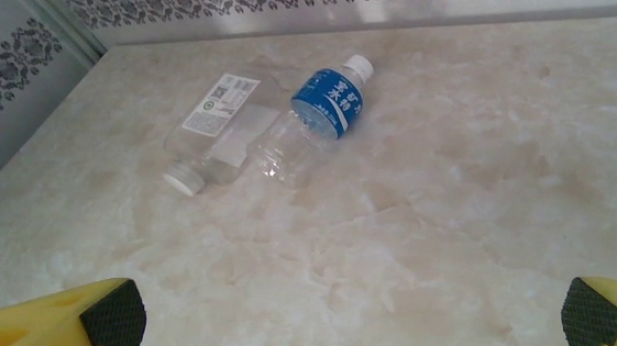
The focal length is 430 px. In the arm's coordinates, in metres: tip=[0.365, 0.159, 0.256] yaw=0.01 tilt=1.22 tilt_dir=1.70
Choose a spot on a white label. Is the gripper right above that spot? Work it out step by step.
White label: pixel (215, 133)
Going straight down, the gripper lands: below the picture
Gap right in the picture ≈ -0.210 m
Gap up in the picture ≈ 0.277 m
Picture right, in the arm's axes = (cos(yaw), sin(yaw)) = (cos(0.01), sin(0.01)) = (1.000, 0.010)
Picture up, in the arm's axes = (-sin(yaw), cos(yaw)) = (-0.010, 1.000)
Move = gap right · picture right + gap up · picture up = -0.210 · (1.000, 0.010) + 0.277 · (-0.010, 1.000) = (-0.213, 0.275) m
Target = tip + move = (0.365, 0.159) + (-0.213, 0.275) = (0.152, 0.434) m
Length of the move = √((-0.213)² + 0.275²) = 0.348 m
Lined up (within 0.02 m)? 0.348 ≥ 0.02, so no
